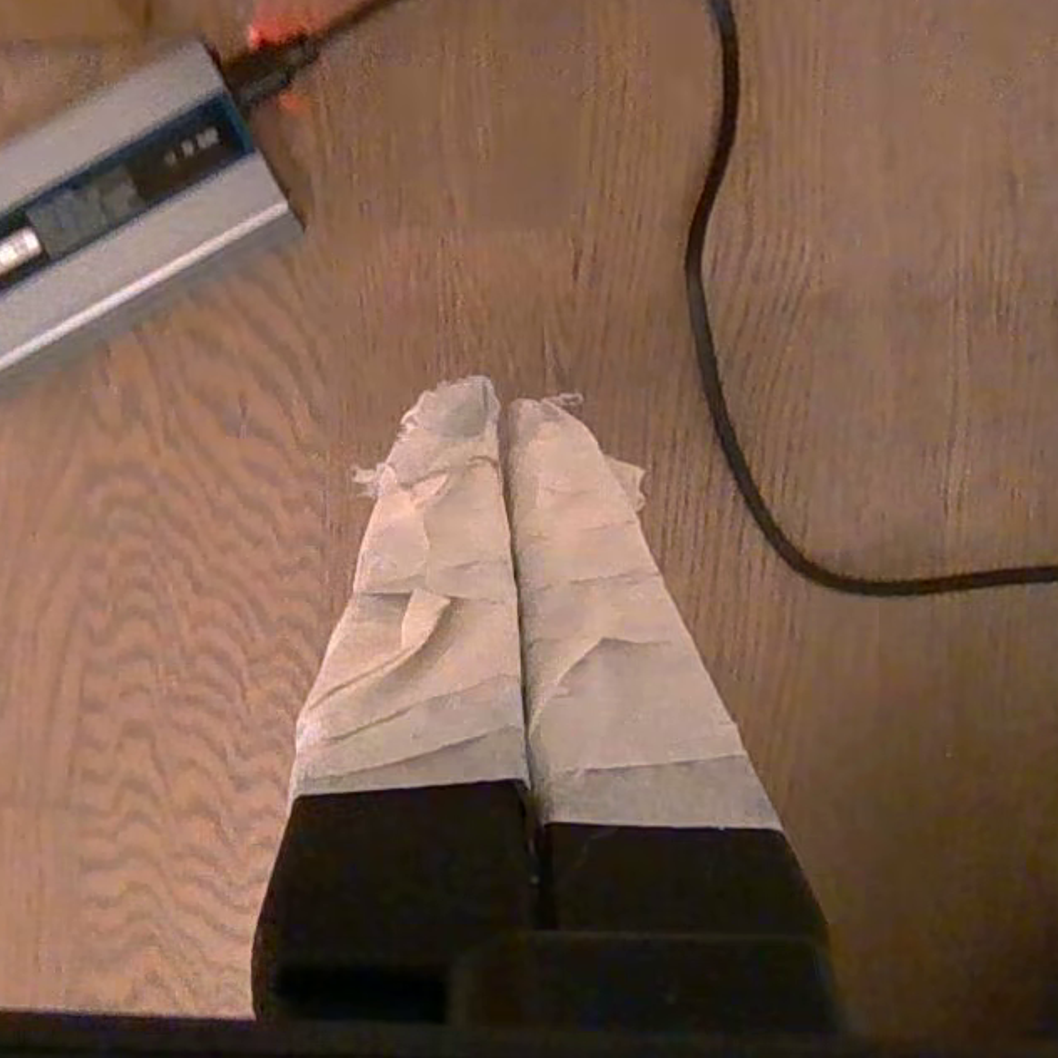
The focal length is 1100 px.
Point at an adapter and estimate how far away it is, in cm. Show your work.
Position in the image: (119, 201)
Opposite edges: (17, 137), (115, 325)
Size in the image = sqrt((115 - 17)**2 + (325 - 137)**2) = 212 px
Physical size ~ 11.3 cm
Distance from the camera = focal length * physical size / size in the image = 1100 * 11.3 / 212 = 58.6 cm
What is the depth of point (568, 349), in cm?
62.0
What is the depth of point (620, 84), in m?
0.618
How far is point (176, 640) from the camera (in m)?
0.639
